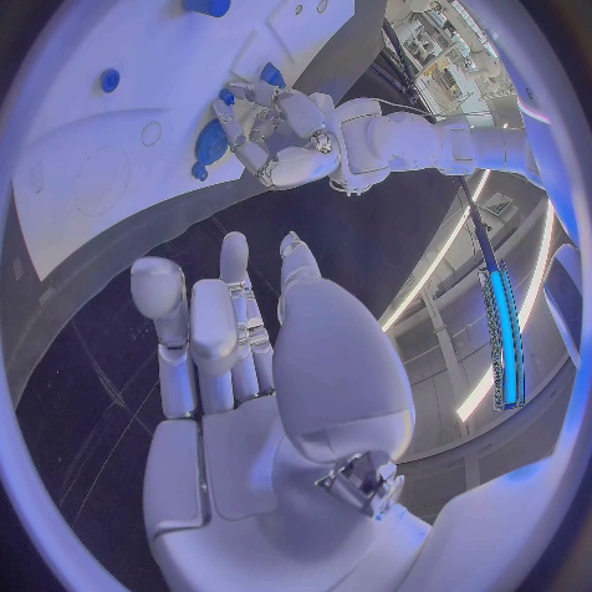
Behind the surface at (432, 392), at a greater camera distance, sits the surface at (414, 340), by 56cm.
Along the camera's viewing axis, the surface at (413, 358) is 223cm out.
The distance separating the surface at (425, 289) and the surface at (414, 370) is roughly 104cm.
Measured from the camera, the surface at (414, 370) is 215cm away.
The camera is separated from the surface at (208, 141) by 17cm.
